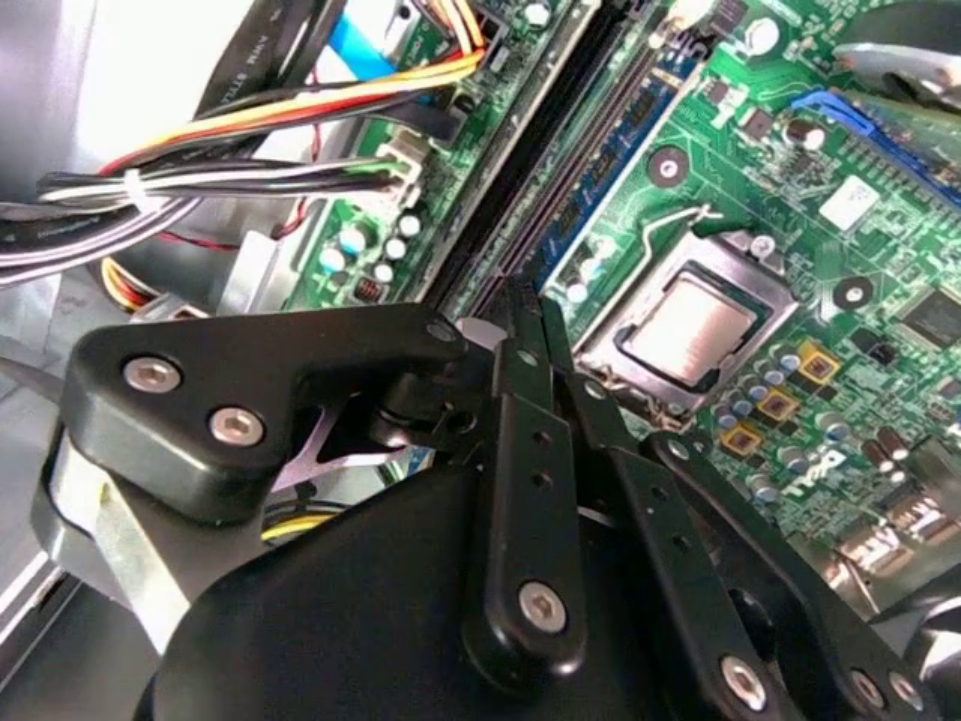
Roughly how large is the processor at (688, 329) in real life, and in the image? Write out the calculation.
Real size ≈ 3.4 cm
Endpoints: (660, 376), (713, 289)
Apparent size = √((713 - 660)² + (376 - 289)²) = 102 px
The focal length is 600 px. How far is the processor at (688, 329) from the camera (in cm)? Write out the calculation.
Distance = focal length × real size / apparent size = 600 × 3.4 / 102 = 20.0 cm
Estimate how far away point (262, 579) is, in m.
0.06
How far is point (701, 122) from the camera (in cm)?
16.5
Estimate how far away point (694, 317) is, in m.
0.19
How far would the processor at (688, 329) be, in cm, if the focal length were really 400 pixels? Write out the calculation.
Distance = focal length × real size / apparent size = 400 × 3.4 / 102 = 13.3 cm
